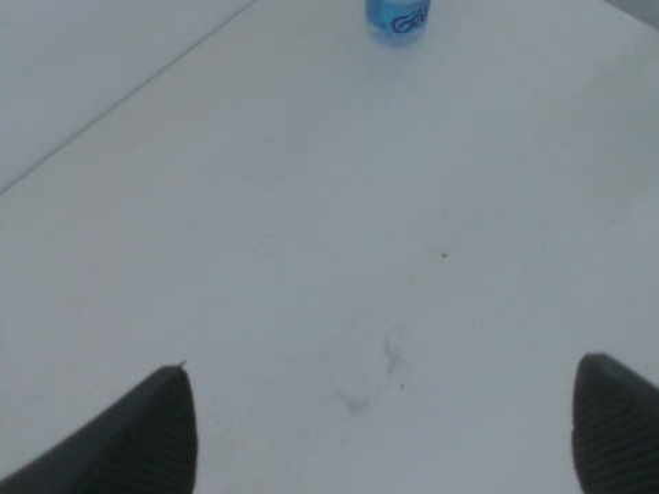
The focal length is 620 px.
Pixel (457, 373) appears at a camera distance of 49.2 centimeters.
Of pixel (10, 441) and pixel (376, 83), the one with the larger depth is pixel (376, 83).
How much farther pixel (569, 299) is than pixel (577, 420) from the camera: 40.2 centimeters.
